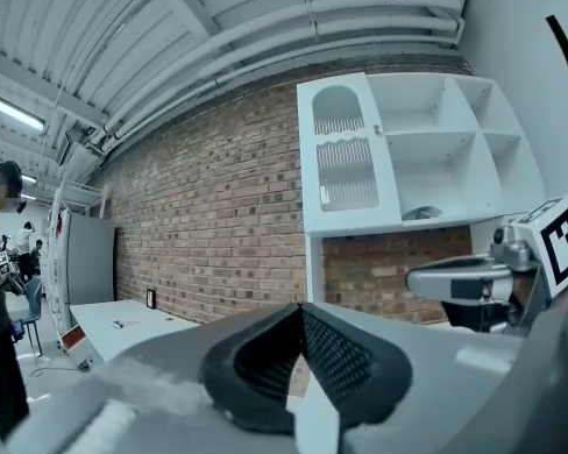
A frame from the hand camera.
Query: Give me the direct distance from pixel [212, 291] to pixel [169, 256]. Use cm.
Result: 47.6cm
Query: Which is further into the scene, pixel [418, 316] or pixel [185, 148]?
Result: Pixel [185, 148]
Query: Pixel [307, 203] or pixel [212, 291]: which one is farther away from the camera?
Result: Pixel [212, 291]
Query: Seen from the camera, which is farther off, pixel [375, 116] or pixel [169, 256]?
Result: Pixel [169, 256]
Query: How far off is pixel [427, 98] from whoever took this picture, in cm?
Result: 56.0cm
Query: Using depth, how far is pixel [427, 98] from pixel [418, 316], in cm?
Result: 103.7cm
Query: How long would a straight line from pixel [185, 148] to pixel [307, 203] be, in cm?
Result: 128.0cm
